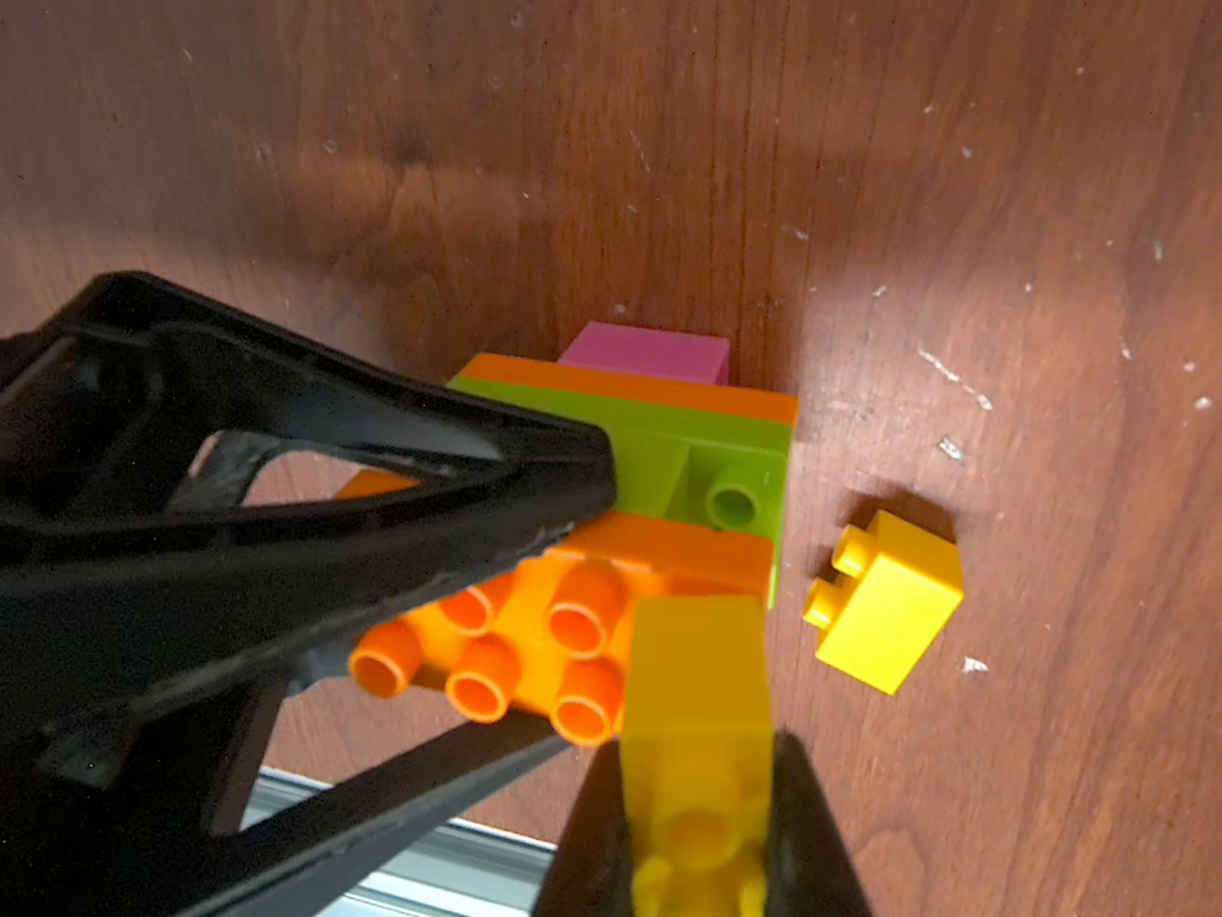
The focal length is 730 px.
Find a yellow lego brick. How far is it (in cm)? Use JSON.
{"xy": [891, 600], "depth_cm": 15.1}
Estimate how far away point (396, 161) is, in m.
0.15
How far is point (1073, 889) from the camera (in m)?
0.20
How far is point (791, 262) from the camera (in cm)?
14.3
